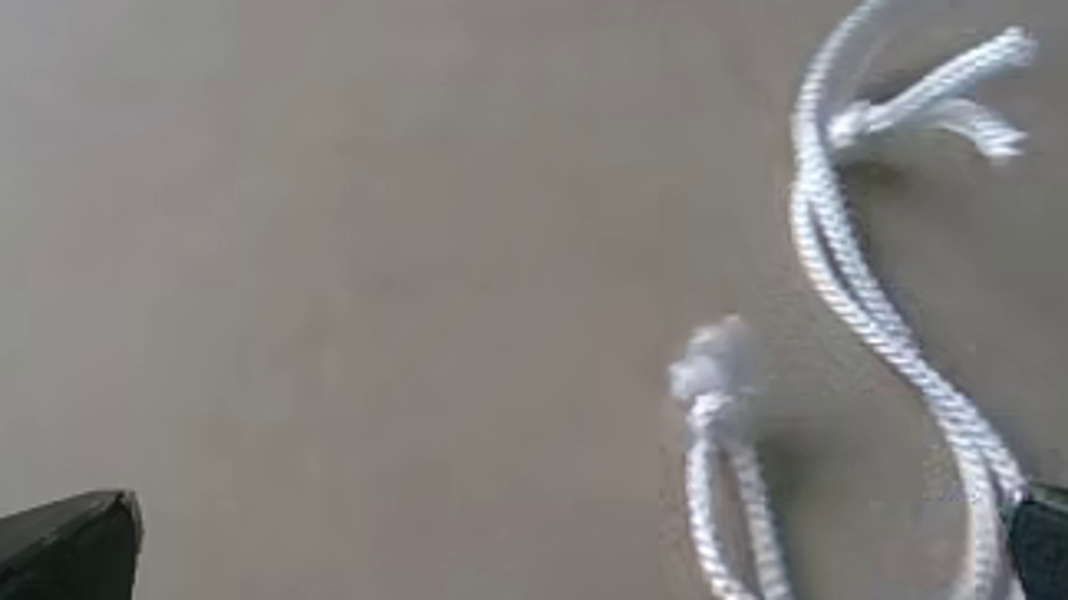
the knot at pixel column 716, row 380, width
No need to be exact. Spell it out. Answer: One centimetre.
